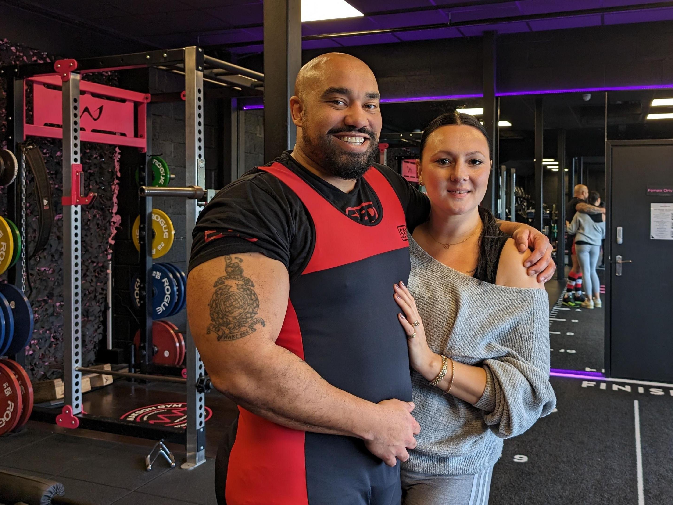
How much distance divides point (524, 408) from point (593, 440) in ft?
8.66

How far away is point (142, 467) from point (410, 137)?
3.84 metres

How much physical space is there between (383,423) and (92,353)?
462 centimetres

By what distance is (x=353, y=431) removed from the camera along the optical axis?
117 centimetres

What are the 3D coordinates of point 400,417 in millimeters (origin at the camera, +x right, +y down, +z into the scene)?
(132, 338, 1246)

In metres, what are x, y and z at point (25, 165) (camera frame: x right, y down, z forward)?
(-1.98, -0.56, 4.05)

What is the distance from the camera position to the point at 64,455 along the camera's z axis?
364 centimetres

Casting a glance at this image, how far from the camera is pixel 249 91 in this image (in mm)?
4076

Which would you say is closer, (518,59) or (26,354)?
(26,354)

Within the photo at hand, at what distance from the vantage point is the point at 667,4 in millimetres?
4465

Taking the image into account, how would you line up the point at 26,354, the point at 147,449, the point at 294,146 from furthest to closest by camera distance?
the point at 26,354 → the point at 147,449 → the point at 294,146

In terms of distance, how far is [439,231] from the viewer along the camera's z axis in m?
1.57

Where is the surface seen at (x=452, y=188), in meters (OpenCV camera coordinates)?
(0.28, -0.15, 1.44)

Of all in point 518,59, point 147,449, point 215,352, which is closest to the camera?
point 215,352

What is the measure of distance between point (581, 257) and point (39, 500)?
6.16 meters

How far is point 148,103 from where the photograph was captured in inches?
182

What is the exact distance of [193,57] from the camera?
325 centimetres

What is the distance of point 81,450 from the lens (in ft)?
12.2

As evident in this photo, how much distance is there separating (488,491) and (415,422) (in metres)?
0.41

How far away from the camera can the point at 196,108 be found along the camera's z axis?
3.26m

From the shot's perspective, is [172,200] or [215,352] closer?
[215,352]

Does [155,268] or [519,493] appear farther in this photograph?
[155,268]

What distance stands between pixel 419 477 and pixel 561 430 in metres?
2.72
